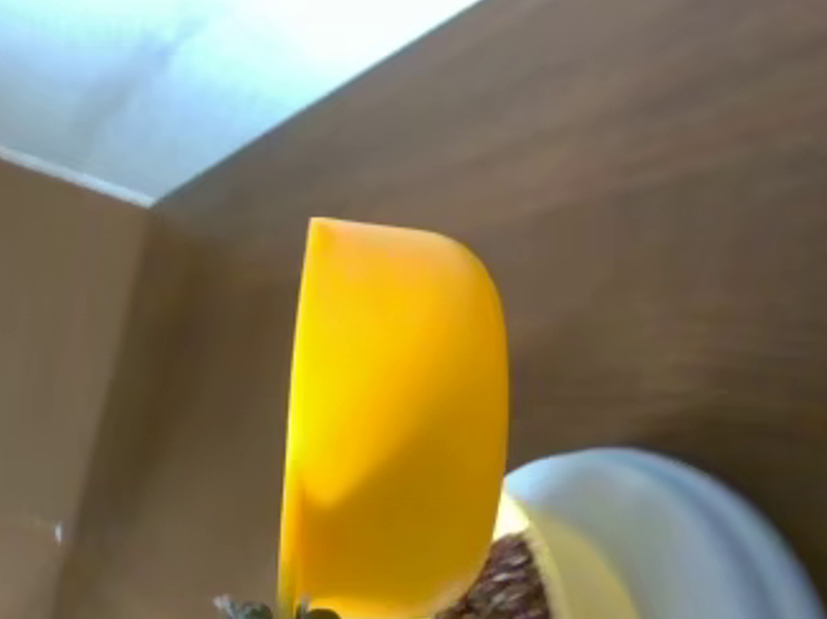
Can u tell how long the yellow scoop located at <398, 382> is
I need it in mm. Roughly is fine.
58
